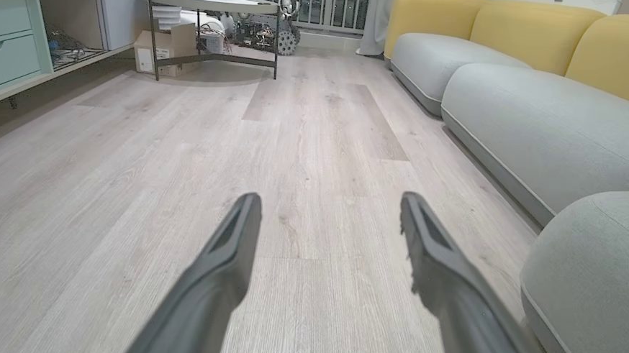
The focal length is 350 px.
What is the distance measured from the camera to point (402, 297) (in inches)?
31.04

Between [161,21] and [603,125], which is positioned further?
[161,21]

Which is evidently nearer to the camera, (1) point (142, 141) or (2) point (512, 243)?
(2) point (512, 243)

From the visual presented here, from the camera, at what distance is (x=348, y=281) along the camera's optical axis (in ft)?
2.698

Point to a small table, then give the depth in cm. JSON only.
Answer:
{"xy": [213, 7], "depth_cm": 185.6}

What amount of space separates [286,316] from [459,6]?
2.733 metres

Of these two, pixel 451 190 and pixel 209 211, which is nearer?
pixel 209 211

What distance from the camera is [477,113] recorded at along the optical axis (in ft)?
4.574

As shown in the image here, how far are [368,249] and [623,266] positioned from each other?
21.54 inches

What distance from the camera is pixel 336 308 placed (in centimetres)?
75.5

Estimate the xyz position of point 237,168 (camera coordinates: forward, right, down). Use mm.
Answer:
(1243, -266, -29)

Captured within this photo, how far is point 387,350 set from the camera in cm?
67.4

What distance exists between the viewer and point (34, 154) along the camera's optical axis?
1.226 meters

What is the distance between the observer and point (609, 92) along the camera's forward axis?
54.94 inches

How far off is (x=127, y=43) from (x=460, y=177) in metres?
1.891

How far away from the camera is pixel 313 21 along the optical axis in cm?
368.5

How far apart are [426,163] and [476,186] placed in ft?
0.705

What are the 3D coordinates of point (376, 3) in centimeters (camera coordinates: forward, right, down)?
(329.4, 59.0, -167.1)
